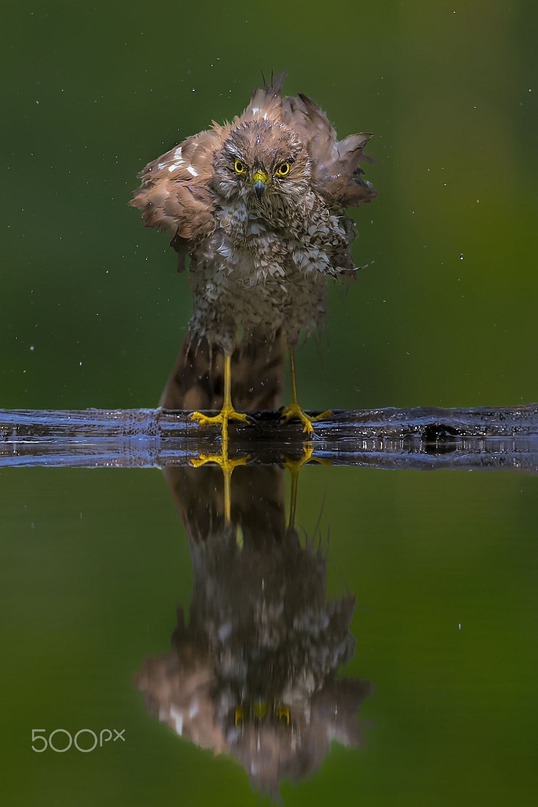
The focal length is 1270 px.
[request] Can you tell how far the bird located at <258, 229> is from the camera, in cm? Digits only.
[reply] 85.8
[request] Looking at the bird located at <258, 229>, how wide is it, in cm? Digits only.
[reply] 15.3
